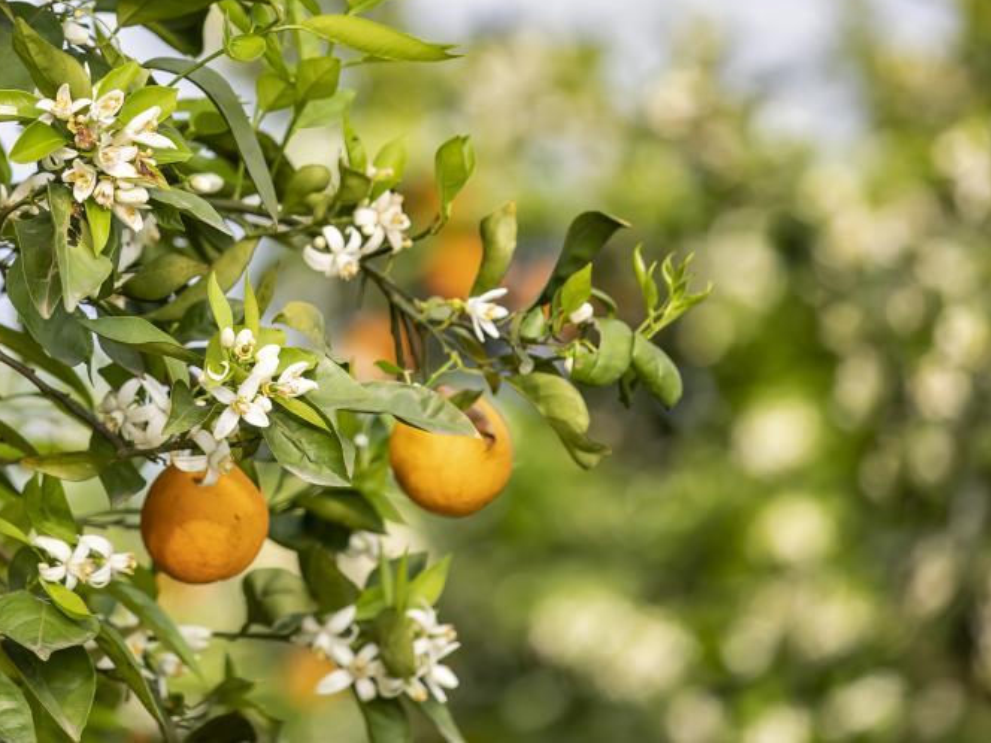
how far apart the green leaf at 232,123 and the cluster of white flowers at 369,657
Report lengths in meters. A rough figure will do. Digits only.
0.4
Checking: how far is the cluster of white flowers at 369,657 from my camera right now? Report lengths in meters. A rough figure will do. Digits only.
1.6
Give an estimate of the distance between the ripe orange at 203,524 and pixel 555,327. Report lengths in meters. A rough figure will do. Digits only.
0.2
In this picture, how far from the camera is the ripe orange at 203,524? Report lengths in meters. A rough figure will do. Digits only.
1.5
